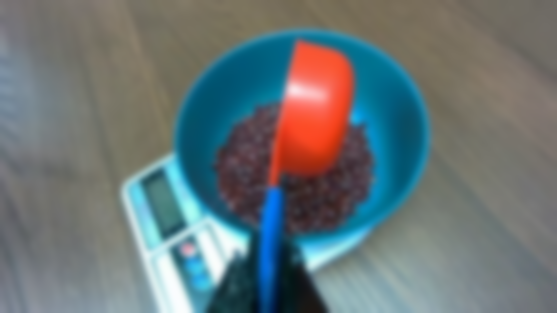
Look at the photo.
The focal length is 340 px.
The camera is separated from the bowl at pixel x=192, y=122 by 24.8 centimetres.
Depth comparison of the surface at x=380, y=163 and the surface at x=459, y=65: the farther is the surface at x=459, y=65.
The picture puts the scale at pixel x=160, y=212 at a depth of 29.6 centimetres.
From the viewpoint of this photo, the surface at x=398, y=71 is 23.7 centimetres away.
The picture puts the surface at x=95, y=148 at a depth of 35.6 centimetres.
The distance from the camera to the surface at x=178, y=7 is 45.4 centimetres.
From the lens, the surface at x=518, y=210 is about 28.7 centimetres away.
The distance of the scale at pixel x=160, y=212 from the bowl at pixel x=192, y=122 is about 9.6 centimetres.
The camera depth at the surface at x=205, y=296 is 25.9 centimetres.
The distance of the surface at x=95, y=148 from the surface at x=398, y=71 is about 30.5 centimetres.
